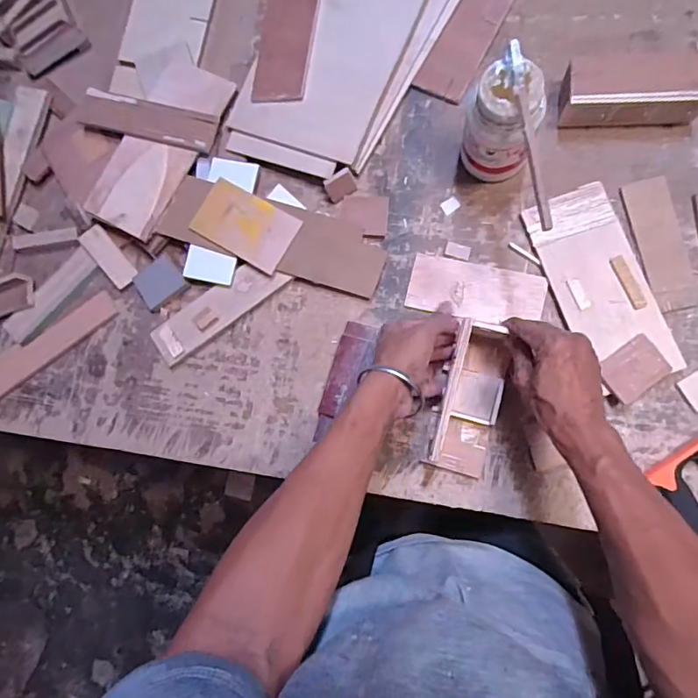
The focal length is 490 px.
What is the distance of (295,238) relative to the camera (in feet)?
2.04

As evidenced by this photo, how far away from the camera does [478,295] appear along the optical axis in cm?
59.0

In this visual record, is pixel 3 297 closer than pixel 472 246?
No

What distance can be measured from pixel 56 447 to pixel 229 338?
1179mm

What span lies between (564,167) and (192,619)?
601mm

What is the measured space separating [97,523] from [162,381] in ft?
3.49

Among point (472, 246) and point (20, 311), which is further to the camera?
point (20, 311)

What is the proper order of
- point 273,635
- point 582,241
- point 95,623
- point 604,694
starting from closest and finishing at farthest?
point 273,635 < point 604,694 < point 582,241 < point 95,623

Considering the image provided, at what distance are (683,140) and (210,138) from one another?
58.3cm

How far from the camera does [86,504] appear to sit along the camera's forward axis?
4.761ft

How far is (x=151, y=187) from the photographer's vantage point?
635 mm

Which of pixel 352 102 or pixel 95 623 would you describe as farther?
pixel 95 623

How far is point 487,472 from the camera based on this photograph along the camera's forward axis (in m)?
0.57

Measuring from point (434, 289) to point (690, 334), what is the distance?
291 mm

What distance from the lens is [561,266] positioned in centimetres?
57.5

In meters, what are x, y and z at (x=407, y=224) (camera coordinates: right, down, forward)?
(0.074, -0.158, 0.618)

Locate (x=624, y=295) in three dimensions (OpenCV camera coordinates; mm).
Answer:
(314, -61, 558)

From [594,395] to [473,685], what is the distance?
26.7cm

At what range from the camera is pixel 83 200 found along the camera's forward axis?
2.185 feet

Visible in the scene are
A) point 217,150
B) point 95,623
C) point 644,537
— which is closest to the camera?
point 644,537

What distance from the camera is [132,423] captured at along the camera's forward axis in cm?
64.1

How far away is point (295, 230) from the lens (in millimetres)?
623

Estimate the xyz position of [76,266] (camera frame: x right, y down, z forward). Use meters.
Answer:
(-0.375, -0.114, 0.674)
